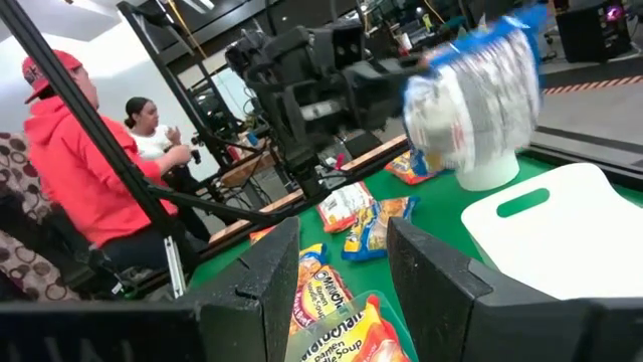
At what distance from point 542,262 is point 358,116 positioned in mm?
249

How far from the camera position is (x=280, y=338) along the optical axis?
7.7 centimetres

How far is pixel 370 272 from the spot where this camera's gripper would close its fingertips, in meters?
0.387

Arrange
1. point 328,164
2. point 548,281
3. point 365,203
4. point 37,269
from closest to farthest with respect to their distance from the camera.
1. point 548,281
2. point 365,203
3. point 328,164
4. point 37,269

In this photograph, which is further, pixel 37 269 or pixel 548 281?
pixel 37 269

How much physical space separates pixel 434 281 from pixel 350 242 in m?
0.452

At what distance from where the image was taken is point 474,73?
219 millimetres

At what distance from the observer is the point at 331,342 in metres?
0.316

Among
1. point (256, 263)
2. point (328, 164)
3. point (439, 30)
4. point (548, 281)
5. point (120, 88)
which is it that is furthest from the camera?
point (439, 30)

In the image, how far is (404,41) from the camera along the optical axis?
13.667ft

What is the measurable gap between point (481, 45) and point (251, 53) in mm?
373

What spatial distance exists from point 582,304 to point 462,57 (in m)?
0.224

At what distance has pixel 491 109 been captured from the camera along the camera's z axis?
218 millimetres

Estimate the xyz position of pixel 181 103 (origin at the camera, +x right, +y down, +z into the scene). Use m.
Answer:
(-0.965, -0.524, 2.266)

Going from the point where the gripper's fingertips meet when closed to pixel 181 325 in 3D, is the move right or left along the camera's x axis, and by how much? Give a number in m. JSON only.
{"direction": "left", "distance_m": 0.025}

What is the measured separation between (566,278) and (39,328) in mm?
393

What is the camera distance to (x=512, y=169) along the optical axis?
0.508 m

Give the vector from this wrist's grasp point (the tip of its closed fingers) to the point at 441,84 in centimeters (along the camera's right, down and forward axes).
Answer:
(7.6, -8.4, 11.7)

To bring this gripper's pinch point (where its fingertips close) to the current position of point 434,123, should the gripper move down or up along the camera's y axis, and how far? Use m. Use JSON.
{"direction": "up", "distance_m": 0.057}

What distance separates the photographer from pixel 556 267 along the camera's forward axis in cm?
32.3

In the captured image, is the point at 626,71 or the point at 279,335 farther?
the point at 626,71

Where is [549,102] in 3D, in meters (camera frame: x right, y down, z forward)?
(1.911, -0.628, 2.659)

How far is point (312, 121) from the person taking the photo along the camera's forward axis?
0.289 metres

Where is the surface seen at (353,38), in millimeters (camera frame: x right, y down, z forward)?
(36, -146, 340)

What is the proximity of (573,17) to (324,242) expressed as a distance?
365.4 centimetres

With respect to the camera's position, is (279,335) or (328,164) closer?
(279,335)

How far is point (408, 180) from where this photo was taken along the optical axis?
2.133ft
